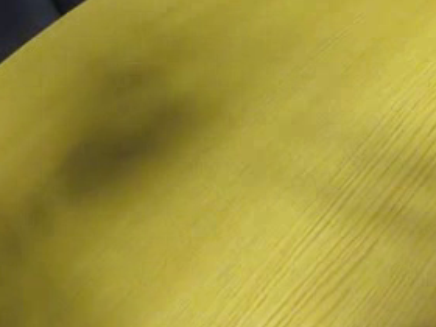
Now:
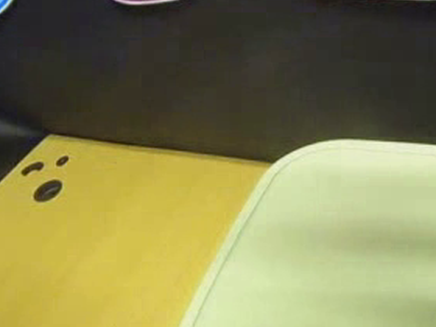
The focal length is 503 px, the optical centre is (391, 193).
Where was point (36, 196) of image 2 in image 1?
out of view
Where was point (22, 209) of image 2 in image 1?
out of view
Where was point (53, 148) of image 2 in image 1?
out of view
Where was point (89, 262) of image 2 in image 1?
out of view
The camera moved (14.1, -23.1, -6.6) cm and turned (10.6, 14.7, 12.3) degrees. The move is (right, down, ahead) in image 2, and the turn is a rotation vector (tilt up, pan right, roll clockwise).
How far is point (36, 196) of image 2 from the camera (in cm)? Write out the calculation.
Same point in image 1: out of view, so can't triangulate
Depth by eye ~ 66.7 cm
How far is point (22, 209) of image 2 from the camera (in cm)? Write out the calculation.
Same point in image 1: out of view, so can't triangulate
Depth by eye ~ 64.7 cm
